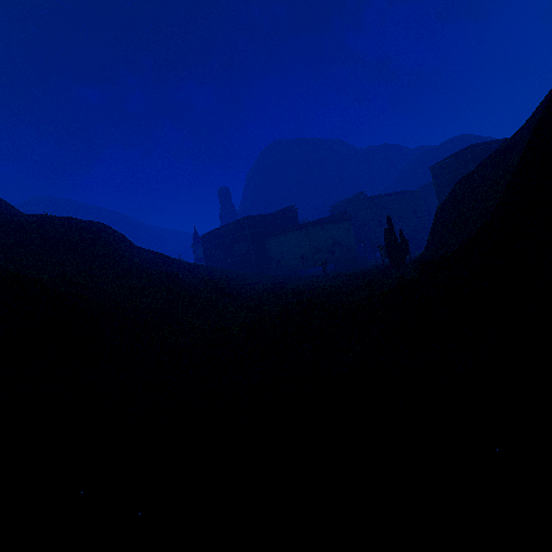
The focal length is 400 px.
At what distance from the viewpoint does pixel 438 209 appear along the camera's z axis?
29.5 metres

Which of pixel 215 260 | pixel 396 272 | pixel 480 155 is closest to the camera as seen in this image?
pixel 396 272

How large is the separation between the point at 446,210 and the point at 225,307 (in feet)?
52.8

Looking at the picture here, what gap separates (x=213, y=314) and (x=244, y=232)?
46529 mm

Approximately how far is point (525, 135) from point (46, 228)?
1270 inches

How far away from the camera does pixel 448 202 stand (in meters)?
28.2

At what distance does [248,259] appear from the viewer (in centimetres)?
6763

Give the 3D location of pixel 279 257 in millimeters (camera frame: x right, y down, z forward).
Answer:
(539, -3049, 64662)

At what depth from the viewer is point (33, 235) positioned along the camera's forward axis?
27.4 meters

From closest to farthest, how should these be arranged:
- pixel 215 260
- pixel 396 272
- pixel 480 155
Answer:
pixel 396 272
pixel 480 155
pixel 215 260

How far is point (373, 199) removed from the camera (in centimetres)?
7626

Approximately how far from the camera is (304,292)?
28.2 metres

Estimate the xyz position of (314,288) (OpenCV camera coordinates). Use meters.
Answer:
(2.91, 0.93, 31.06)

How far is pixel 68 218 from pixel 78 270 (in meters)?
11.3

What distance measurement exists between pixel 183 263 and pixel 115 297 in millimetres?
28828

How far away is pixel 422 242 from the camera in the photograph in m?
79.3

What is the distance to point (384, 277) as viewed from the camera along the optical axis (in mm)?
28354

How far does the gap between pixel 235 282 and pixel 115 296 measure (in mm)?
23502

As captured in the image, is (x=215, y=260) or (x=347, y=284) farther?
(x=215, y=260)

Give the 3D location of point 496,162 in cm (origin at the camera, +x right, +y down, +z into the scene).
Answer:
(1301, -680, 2476)

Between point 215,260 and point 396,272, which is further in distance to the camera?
point 215,260

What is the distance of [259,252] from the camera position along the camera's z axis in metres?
67.6
